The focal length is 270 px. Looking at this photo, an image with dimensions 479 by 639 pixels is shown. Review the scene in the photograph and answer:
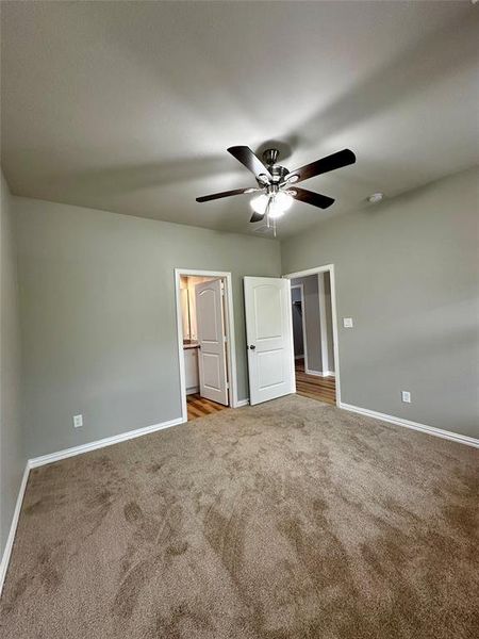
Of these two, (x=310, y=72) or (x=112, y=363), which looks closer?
(x=310, y=72)

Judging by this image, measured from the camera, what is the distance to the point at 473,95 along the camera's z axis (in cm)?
168

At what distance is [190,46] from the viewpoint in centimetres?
129

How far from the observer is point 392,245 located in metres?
3.17

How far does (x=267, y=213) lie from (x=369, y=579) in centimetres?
251

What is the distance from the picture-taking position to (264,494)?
2.04 meters

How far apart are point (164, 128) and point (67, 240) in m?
1.76

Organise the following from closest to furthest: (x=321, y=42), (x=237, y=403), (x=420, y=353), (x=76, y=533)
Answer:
(x=321, y=42) < (x=76, y=533) < (x=420, y=353) < (x=237, y=403)

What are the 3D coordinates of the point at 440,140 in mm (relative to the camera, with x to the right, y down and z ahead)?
(1552, -1388, 2100)

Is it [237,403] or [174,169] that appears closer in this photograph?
[174,169]

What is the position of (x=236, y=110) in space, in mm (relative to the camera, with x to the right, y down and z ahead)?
(-17, -1300, 1688)

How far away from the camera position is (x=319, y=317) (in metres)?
5.84

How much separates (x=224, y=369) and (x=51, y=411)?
2176 millimetres

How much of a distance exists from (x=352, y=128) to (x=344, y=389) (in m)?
3.03

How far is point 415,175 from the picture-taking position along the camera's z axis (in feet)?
8.61

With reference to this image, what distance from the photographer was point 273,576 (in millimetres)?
1399

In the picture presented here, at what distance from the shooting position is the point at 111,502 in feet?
6.75

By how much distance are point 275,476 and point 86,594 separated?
1.40 meters

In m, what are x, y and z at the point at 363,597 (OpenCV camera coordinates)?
(0.58, 1.31, 1.27)

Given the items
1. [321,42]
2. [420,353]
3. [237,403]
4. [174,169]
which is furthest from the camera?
[237,403]

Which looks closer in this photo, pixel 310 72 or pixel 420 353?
pixel 310 72

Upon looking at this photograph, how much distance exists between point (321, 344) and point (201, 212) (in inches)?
152

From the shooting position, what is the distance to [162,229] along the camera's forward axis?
3.49 meters
